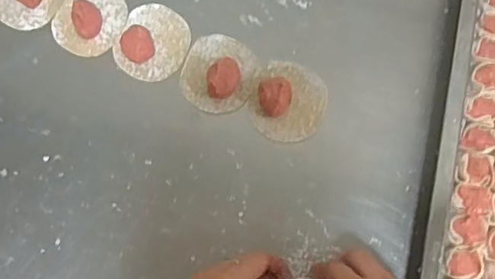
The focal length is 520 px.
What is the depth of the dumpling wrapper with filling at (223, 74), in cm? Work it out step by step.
Edge pixels: (218, 34), (218, 114)
Real size ≈ 8.3 cm
Apparent size = 114 − 34 = 80 px
Depth = focal length × real size ÷ apparent size = 520 × 8.3 ÷ 80 = 54.0 cm
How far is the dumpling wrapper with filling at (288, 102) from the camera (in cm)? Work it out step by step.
Edge pixels: (288, 61), (288, 143)
Real size ≈ 8.2 cm
Apparent size = 143 − 61 = 82 px
Depth = focal length × real size ÷ apparent size = 520 × 8.2 ÷ 82 = 52.0 cm
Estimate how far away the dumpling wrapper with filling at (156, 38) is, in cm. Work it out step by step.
Edge pixels: (171, 9), (135, 78)
Real size ≈ 8.4 cm
Apparent size = √((171 − 135)² + (78 − 9)²) = 78 px
Depth = focal length × real size ÷ apparent size = 520 × 8.4 ÷ 78 = 56.0 cm
